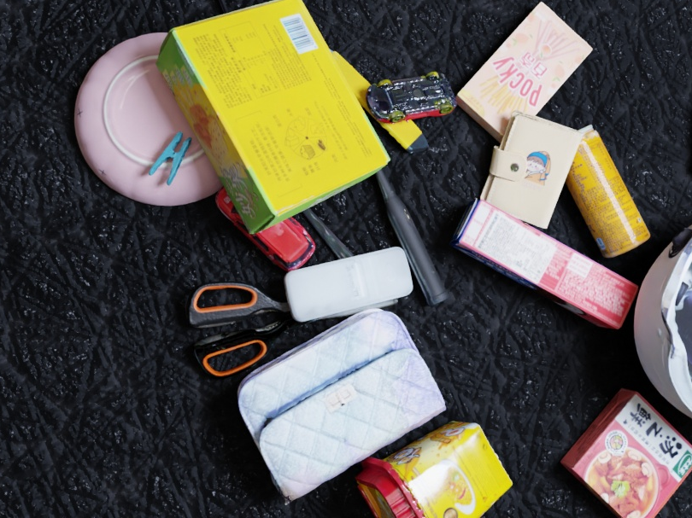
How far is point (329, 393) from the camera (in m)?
0.772
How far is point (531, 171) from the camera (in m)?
0.862
